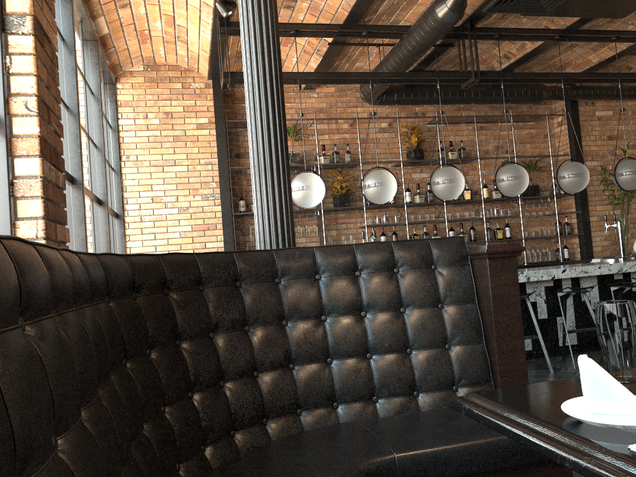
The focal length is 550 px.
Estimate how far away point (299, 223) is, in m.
6.935
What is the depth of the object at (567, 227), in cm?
795.5
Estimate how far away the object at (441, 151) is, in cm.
758.6
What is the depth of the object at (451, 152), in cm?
762.2
